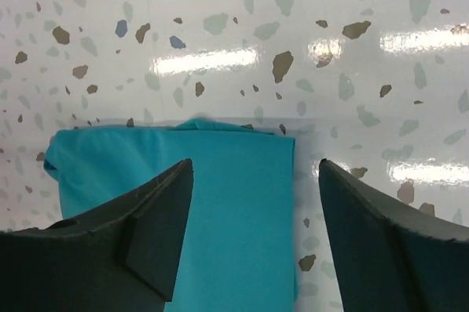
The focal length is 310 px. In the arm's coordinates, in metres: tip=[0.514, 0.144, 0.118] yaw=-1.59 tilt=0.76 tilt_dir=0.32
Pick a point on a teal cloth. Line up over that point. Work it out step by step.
Teal cloth: at (238, 260)
Going straight down, the gripper lands at: (295, 129)
Error right in the picture ~ -0.043 m
Error up in the picture ~ -0.113 m
Picture right, in the arm's axes = (cos(yaw), sin(yaw)) = (cos(-1.59), sin(-1.59)) = (-0.019, -1.000)
Picture up, in the arm's axes = (-sin(yaw), cos(yaw)) = (1.000, -0.019)
Move = error right * picture right + error up * picture up = -0.043 * (-0.019, -1.000) + (-0.113) * (1.000, -0.019) = (-0.112, 0.045) m
Target = tip + move = (0.514, 0.144) + (-0.112, 0.045) = (0.402, 0.189) m
Distance to move = sqrt((-0.112)**2 + 0.045**2) = 0.121 m
Lined up to begin with (within 0.02 m)? 0.121 >= 0.02, so no
